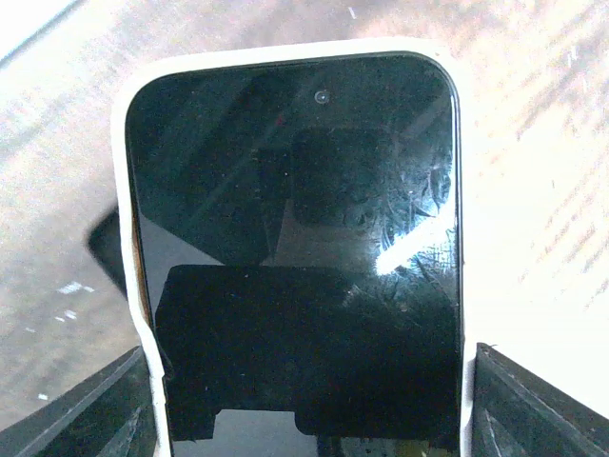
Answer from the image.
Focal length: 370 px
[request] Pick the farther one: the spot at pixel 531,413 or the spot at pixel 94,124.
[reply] spot at pixel 94,124
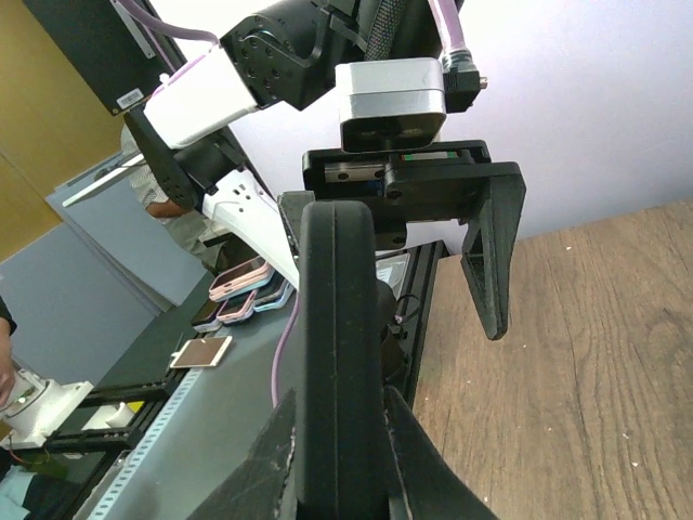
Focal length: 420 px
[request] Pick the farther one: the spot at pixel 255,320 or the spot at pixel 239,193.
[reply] spot at pixel 255,320
